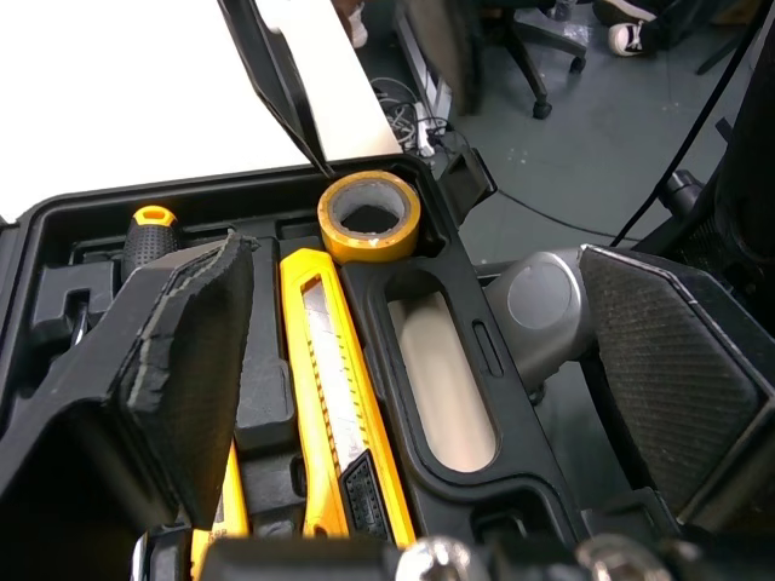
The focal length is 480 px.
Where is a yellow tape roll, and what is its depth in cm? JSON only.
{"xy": [369, 208], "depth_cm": 24.1}
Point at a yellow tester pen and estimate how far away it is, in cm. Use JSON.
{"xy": [354, 484], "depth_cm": 16.9}
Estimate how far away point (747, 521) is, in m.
0.061
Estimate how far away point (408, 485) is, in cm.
17.2
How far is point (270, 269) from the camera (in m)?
0.224
